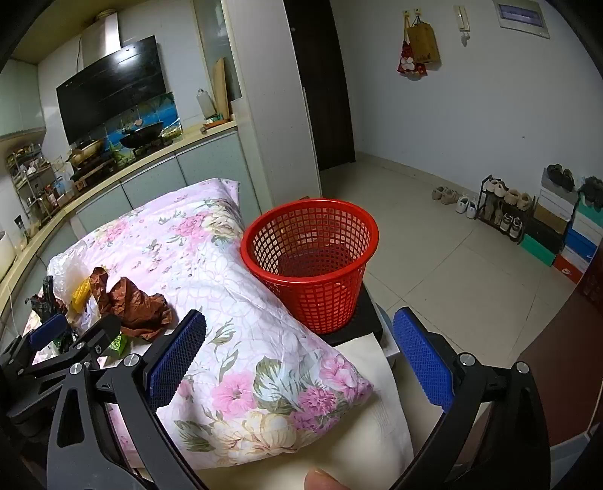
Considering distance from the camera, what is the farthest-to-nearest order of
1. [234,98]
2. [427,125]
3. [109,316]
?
1. [427,125]
2. [234,98]
3. [109,316]

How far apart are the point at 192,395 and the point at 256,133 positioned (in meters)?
1.096

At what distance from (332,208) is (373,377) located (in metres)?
0.289

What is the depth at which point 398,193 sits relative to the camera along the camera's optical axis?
1.726 metres

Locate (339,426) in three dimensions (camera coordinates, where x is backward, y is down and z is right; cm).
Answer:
(-20.9, 20.9, 4.7)

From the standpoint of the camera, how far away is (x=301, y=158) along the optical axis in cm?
119.8

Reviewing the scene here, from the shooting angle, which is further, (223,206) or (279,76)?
(279,76)

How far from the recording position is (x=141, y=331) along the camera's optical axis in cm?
19.6

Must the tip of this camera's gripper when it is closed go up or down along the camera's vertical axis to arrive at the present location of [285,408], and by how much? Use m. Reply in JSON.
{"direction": "down", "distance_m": 0.085}

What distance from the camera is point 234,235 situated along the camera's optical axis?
1.184 ft

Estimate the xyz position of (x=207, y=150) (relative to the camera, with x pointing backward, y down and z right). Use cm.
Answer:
(-116.4, -55.2, -51.8)

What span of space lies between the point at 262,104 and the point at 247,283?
100.2 cm

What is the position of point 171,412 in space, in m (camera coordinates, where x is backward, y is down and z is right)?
(-0.142, 0.145, -0.112)

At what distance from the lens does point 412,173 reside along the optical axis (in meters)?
1.898

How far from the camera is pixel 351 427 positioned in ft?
0.676

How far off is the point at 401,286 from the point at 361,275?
0.821m

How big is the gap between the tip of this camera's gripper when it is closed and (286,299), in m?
0.191

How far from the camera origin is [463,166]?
4.628ft

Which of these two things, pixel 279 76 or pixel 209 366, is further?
pixel 279 76

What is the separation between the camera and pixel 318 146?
217.3 cm

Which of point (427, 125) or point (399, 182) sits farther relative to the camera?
point (399, 182)

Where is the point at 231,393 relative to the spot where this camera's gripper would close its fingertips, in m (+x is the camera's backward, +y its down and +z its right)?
(-0.027, 0.082, -0.056)

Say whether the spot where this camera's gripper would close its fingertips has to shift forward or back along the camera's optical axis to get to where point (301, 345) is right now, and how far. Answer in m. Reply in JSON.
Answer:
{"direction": "forward", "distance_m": 0.083}

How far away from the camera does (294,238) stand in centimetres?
44.8

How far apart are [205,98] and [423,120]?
1.721 m

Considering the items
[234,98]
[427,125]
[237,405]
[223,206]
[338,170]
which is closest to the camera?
[237,405]

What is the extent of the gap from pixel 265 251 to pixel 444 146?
1.825 meters
